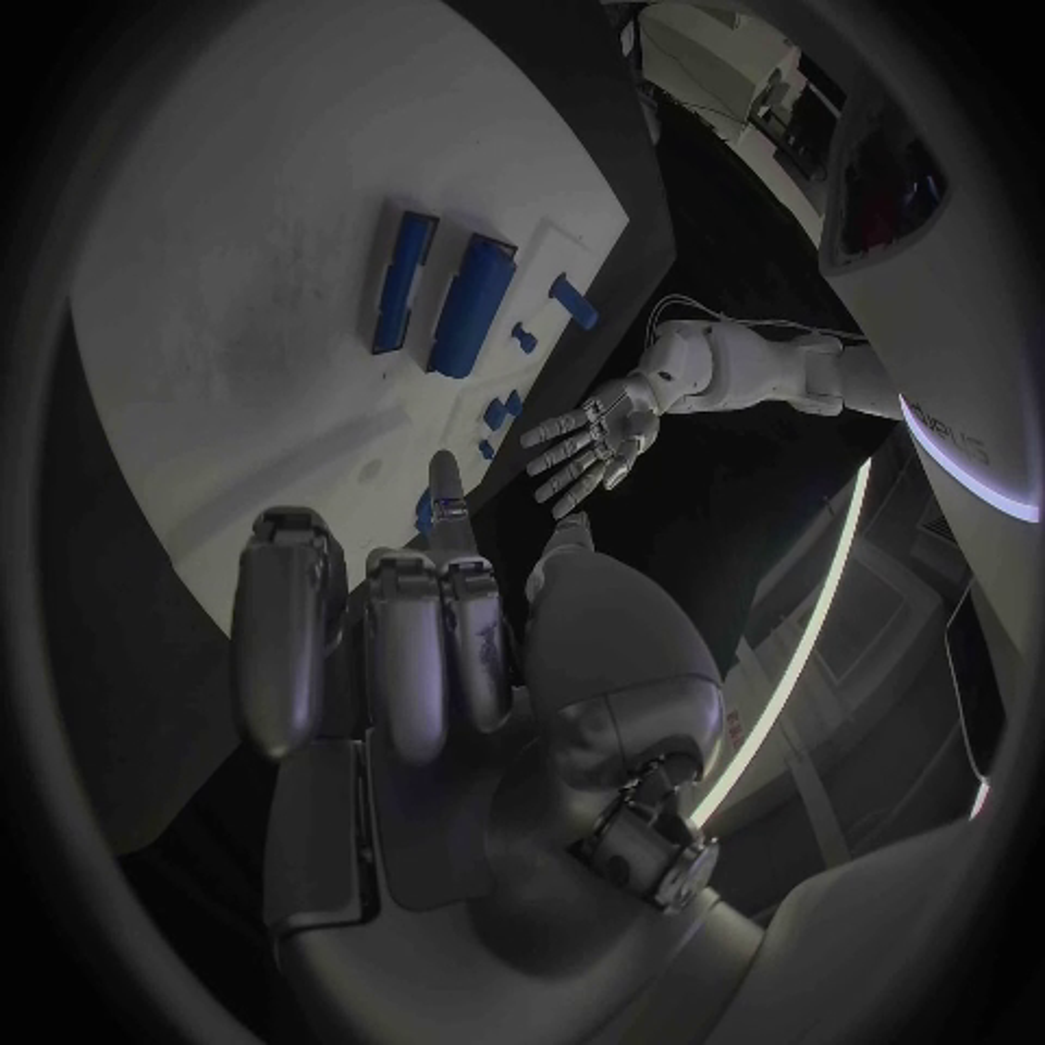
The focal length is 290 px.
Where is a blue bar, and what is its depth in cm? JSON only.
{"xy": [414, 229], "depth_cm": 9.2}
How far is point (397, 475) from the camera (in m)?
0.259
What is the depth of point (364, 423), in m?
0.171
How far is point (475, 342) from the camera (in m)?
0.156
